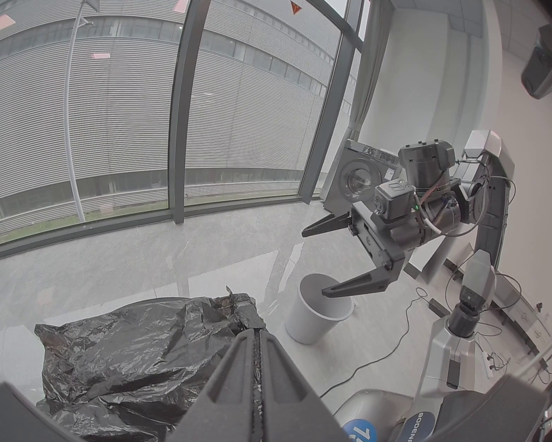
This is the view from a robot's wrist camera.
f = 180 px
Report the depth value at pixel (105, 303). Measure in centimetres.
53.1 centimetres
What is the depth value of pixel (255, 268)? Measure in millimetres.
1009 millimetres
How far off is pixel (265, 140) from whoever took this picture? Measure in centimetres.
152.2 centimetres
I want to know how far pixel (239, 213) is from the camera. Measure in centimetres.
154.3 centimetres
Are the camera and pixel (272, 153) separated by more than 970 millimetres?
yes
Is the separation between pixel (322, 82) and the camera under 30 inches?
no
